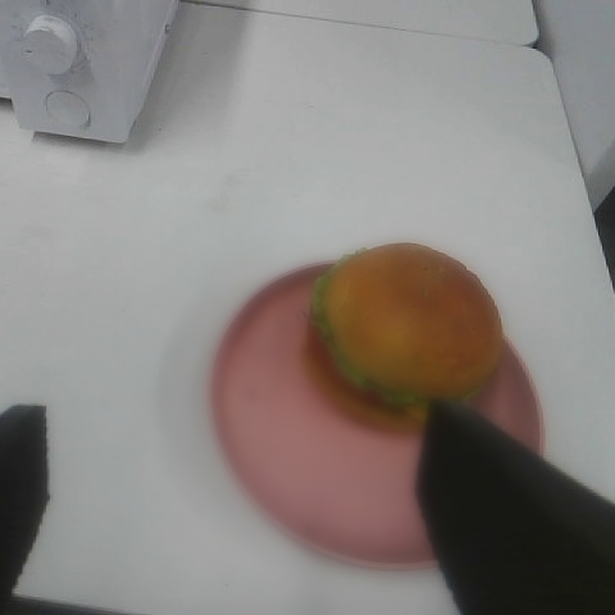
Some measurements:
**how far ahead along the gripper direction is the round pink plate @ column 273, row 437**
Around 9.8 inches

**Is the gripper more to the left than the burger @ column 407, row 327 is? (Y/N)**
Y

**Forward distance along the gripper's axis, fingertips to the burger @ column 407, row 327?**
Around 8.6 inches

